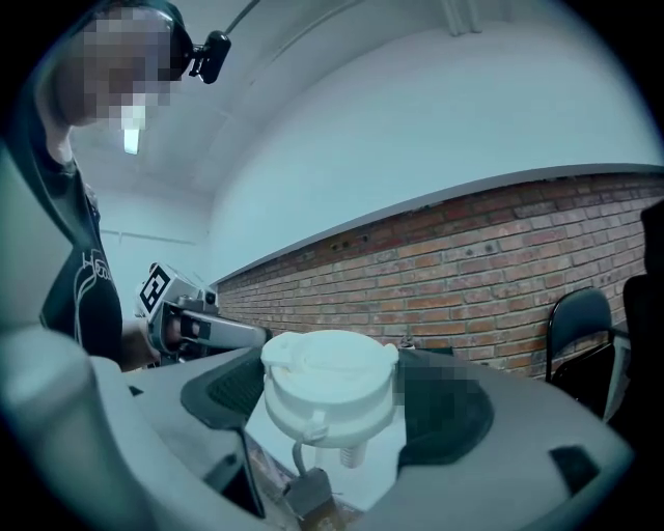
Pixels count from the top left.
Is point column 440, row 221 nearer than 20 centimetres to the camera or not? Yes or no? No
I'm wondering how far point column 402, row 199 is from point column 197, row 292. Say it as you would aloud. Sixty-six centimetres
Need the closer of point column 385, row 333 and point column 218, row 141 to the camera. Point column 385, row 333
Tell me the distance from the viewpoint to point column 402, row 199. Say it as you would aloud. Fifty-four centimetres
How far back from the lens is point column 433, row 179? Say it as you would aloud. Forty-eight centimetres
